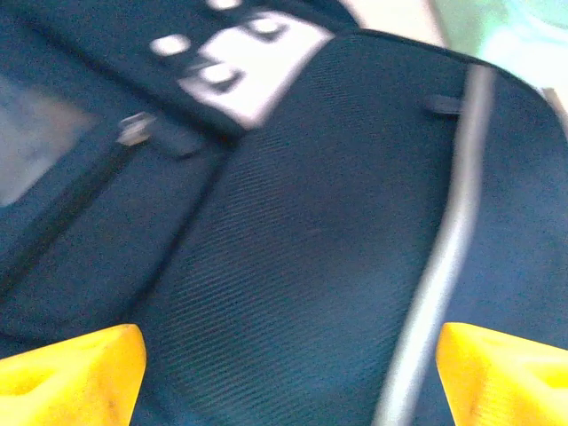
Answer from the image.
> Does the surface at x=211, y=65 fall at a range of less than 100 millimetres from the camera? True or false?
false
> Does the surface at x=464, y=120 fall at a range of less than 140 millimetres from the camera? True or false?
false
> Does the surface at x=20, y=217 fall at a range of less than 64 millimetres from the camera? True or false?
false
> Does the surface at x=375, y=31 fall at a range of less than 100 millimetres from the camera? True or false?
false
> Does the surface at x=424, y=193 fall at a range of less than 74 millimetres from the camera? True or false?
false
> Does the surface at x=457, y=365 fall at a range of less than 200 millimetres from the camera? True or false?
true
